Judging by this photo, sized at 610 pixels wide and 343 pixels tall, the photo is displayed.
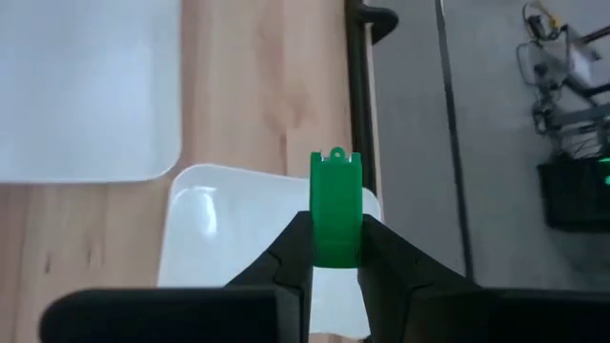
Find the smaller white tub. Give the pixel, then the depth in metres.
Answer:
(239, 229), 0.252 metres

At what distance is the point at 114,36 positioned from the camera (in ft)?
0.949

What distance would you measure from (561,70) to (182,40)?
3318 millimetres

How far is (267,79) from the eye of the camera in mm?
361

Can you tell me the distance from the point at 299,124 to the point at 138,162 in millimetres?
178

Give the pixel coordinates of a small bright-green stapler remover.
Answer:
(335, 211)

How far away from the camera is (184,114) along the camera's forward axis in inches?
12.25

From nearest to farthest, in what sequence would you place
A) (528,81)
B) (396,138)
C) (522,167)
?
1. (396,138)
2. (522,167)
3. (528,81)

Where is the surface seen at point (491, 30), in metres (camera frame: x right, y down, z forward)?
(1.366, -1.062, 2.281)

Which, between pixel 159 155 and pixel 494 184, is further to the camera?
pixel 494 184

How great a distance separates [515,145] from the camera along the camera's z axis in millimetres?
2186

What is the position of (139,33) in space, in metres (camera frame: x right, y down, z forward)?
(-0.161, -0.136, 0.299)

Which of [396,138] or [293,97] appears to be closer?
[293,97]

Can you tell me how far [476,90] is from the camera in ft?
6.812

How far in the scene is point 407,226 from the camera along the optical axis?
63.10 inches

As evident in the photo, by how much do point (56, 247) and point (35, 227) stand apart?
22 mm

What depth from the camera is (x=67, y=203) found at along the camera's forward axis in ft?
0.842

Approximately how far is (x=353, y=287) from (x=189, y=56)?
0.294 metres

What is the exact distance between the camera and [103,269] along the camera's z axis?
10.34 inches
